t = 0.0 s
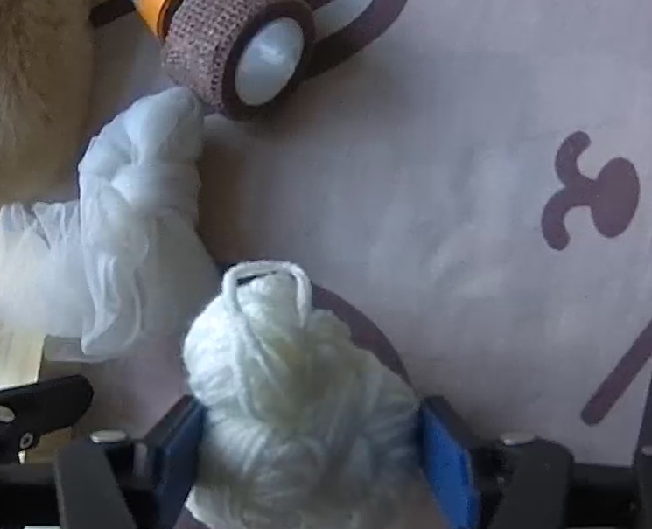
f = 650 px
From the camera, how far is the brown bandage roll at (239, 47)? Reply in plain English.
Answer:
Maybe 180 mm.
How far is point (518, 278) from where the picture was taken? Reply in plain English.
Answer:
182 mm from the camera.
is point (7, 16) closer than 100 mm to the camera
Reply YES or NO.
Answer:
NO
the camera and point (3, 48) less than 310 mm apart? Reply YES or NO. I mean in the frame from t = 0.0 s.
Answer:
YES
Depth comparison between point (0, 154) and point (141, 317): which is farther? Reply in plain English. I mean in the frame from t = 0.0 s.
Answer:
My answer is point (0, 154).
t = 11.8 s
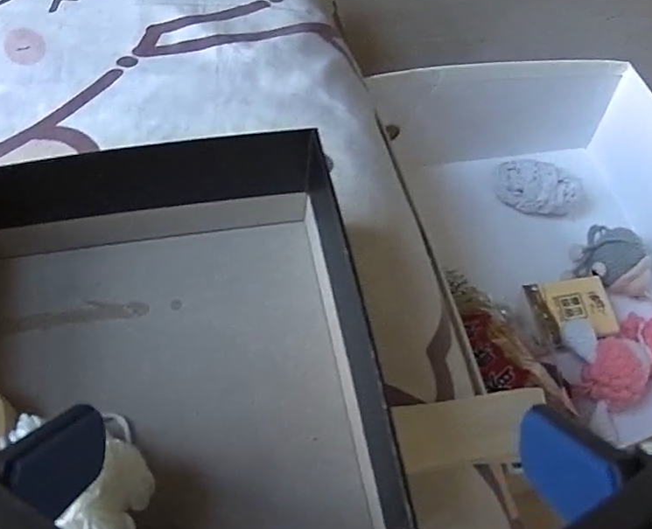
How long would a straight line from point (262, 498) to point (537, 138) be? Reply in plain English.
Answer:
Roughly 451 mm in a straight line.
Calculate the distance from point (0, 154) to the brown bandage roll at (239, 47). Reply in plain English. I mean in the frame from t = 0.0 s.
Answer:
It's about 93 mm.
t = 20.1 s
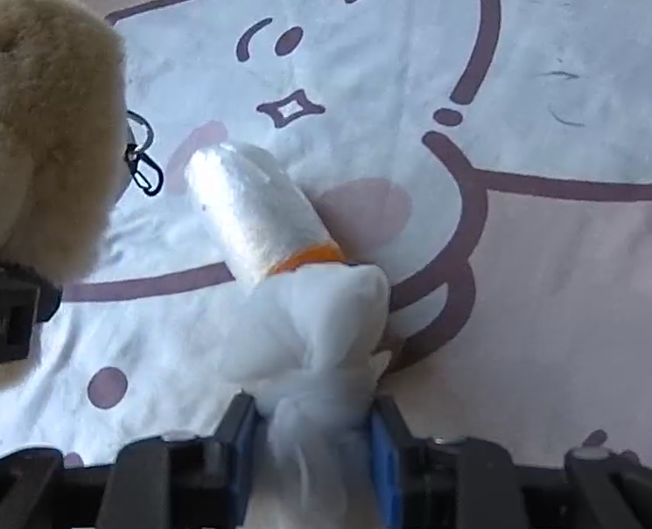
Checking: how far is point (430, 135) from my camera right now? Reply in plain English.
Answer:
It's 317 mm away.
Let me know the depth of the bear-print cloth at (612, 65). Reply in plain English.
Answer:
Approximately 319 mm.
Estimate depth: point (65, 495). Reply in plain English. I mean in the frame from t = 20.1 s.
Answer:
I'd say 85 mm.
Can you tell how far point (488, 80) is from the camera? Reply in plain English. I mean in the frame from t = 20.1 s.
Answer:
Roughly 327 mm.
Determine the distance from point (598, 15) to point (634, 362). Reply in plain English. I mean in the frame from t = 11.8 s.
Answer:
That's roughly 548 mm.
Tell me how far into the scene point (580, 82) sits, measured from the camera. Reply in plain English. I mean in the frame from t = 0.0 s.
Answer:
Estimated at 187 mm.
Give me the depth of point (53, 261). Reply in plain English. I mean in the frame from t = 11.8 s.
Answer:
The camera is 313 mm from point (53, 261).
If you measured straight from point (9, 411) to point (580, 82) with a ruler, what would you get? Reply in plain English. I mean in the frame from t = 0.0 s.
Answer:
That's roughly 196 mm.
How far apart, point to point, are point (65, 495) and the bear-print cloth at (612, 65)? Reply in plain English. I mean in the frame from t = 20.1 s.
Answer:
335 mm or so.
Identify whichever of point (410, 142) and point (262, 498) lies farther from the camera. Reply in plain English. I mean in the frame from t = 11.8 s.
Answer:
Point (410, 142) is deeper.
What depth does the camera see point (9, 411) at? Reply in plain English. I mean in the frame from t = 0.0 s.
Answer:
164 mm, roughly.
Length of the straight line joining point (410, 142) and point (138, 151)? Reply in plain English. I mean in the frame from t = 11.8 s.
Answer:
Straight line: 326 mm.
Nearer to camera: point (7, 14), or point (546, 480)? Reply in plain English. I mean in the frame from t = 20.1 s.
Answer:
Looks like point (546, 480).
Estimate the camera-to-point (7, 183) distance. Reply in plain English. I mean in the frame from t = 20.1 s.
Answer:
About 157 mm from the camera.
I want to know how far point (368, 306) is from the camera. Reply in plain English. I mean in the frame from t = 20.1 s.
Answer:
136 mm, roughly.
